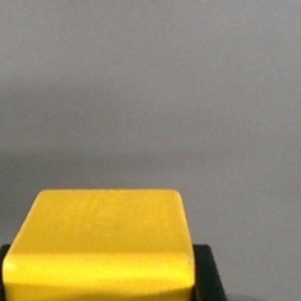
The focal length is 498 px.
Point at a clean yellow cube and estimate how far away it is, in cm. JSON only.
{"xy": [99, 280], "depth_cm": 12.6}
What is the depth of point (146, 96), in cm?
37.5
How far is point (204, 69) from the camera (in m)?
0.371
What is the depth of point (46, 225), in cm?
14.5
